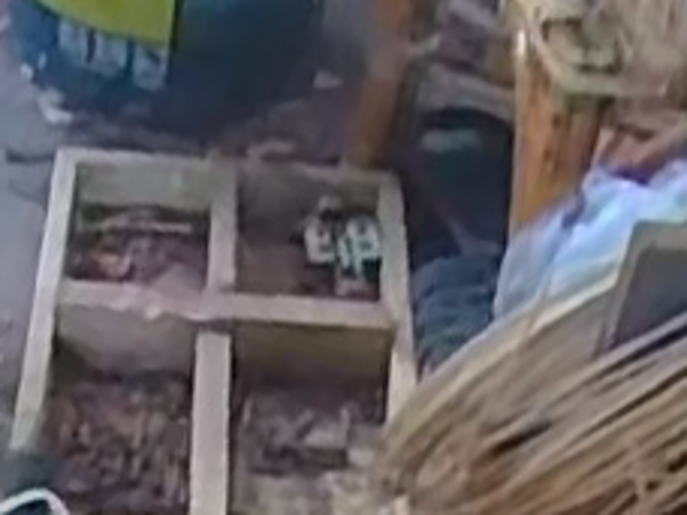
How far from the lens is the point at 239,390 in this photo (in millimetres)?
1141

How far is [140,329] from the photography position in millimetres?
1136

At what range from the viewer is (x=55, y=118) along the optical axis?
1.367 metres

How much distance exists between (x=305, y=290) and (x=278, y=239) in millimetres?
84

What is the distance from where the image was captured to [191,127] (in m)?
1.370

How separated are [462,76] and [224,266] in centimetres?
26.0

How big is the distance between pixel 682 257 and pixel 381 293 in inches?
18.79

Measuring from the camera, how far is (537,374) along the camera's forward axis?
32.66 inches

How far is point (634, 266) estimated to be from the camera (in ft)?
2.536

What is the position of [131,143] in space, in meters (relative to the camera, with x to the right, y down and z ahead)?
(-0.165, -0.089, 1.369)

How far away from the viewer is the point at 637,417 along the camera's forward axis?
0.788 m

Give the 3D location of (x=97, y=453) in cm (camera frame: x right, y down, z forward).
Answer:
(-15.4, 12.3, 110.6)

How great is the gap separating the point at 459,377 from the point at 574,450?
76 millimetres

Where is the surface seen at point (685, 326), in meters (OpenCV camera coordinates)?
(0.147, 0.030, 0.772)

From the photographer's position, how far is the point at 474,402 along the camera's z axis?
86.2 cm

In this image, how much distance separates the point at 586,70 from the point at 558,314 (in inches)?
4.31

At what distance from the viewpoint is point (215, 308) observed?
3.735 ft

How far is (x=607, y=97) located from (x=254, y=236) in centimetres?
51.3
